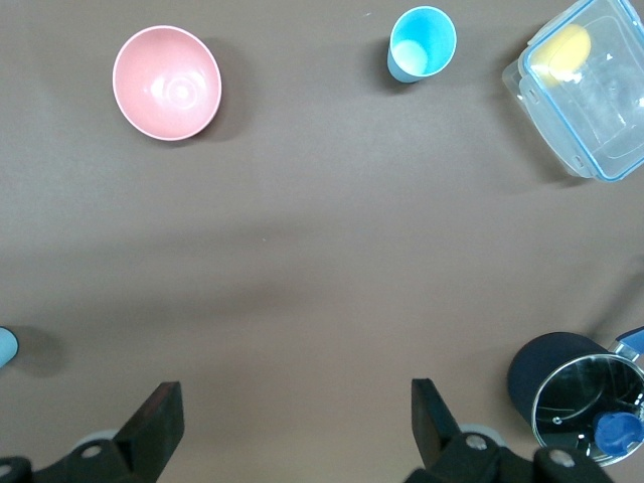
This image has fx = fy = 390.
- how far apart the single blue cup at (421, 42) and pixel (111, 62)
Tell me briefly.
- ~41.8 cm
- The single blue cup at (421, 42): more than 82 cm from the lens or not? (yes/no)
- no
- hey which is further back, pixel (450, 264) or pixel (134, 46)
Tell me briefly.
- Farther: pixel (450, 264)
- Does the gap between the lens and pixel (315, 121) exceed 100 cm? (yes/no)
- no
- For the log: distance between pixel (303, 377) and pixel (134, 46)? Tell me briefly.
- The distance is about 51.0 cm.
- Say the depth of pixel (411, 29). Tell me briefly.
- Around 49.0 cm.
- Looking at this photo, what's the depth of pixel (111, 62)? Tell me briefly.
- Its depth is about 52.3 cm.
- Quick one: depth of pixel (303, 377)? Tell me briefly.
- It's roughly 60.3 cm from the lens.
